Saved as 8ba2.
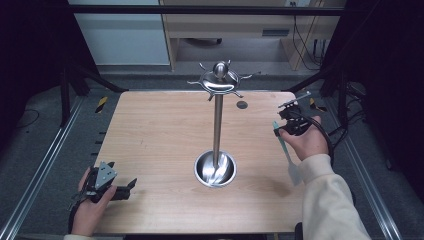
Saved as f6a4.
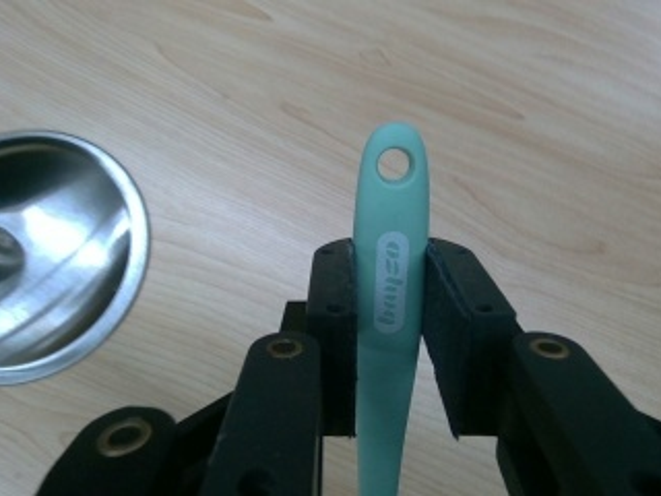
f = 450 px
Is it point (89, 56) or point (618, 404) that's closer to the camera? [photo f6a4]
Point (618, 404)
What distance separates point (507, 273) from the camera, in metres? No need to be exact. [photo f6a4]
0.26m
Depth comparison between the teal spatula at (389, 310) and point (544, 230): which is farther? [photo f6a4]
Point (544, 230)
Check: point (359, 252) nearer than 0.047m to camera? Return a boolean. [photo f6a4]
False
